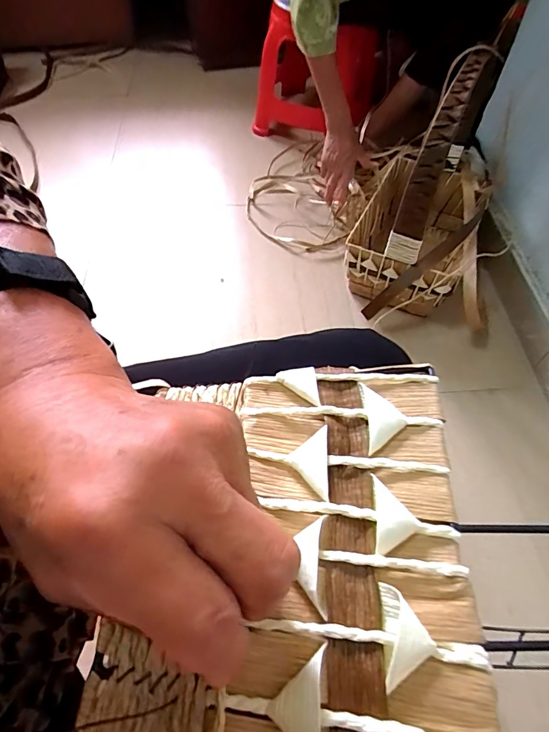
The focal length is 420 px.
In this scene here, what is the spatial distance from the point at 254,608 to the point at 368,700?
0.180ft

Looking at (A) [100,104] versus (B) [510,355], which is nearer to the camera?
(B) [510,355]

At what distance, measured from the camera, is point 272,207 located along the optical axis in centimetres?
112.8

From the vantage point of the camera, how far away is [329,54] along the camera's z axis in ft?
2.828

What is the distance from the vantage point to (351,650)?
0.152 meters

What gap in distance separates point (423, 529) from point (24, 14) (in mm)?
1999

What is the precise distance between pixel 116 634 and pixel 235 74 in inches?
64.07

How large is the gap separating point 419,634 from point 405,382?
0.114 m

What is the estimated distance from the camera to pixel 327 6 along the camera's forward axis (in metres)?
0.803

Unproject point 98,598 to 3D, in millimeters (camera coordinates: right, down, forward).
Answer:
(-46, 60, 109)

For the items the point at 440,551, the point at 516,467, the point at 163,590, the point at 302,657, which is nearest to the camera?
the point at 163,590

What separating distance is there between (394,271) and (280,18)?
778 mm

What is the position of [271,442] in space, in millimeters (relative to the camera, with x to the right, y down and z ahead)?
(-2, 38, 208)

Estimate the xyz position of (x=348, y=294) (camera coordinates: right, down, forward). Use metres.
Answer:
(0.176, -0.171, 1.008)

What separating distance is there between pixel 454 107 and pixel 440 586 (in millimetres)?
691

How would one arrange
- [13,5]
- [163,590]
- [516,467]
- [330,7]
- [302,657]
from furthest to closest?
[13,5], [330,7], [516,467], [302,657], [163,590]

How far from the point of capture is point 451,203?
1017 mm

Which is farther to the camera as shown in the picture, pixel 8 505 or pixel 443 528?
pixel 443 528

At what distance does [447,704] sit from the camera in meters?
0.145

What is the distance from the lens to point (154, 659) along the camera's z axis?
16.1cm

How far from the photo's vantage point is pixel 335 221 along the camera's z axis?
109.7 centimetres

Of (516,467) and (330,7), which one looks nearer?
(516,467)

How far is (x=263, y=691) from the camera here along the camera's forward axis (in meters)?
0.149
